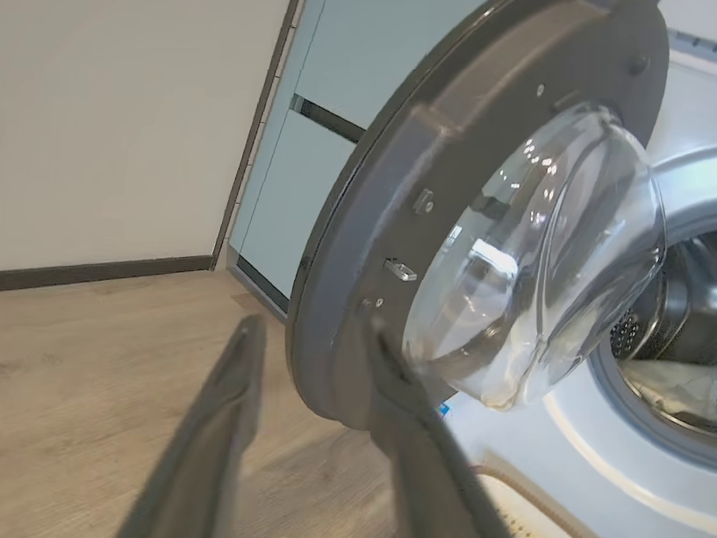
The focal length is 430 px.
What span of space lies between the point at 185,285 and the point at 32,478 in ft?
1.807

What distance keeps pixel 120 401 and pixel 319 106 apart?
26.31 inches

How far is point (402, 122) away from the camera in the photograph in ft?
0.853

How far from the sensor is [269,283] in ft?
3.788

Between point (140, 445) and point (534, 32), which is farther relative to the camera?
point (140, 445)

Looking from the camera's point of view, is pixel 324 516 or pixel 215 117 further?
pixel 215 117

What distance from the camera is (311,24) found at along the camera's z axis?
33.42 inches

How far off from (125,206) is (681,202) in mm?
951

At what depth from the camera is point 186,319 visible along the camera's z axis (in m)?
0.913

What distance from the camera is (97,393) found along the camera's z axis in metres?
0.677

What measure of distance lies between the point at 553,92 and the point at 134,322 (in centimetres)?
84.3

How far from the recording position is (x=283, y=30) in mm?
885

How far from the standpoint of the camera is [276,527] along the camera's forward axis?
0.600 metres

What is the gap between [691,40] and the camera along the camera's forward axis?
0.528m

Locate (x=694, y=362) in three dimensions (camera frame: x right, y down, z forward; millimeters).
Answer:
(437, 122, 596)

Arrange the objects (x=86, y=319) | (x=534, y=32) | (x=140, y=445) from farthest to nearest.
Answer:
(x=86, y=319) > (x=140, y=445) > (x=534, y=32)

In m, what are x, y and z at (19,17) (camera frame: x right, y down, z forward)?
(-0.519, -0.389, 0.587)

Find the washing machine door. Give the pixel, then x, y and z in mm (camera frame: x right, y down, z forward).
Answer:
[367, 221], at (5, -29, 268)
